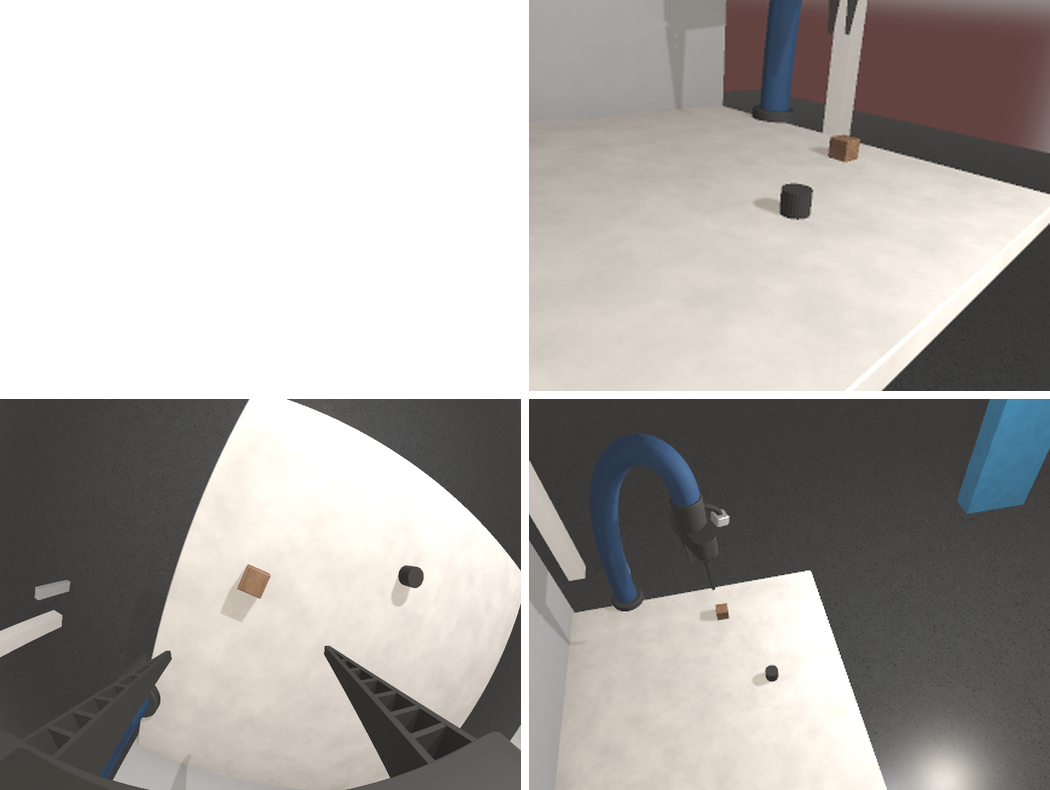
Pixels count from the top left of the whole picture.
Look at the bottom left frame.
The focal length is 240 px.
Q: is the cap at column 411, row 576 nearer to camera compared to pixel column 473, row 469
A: yes
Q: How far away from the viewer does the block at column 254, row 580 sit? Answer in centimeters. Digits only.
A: 29.6
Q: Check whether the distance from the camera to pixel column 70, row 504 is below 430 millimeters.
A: no
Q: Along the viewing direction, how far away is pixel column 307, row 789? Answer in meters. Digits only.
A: 0.425
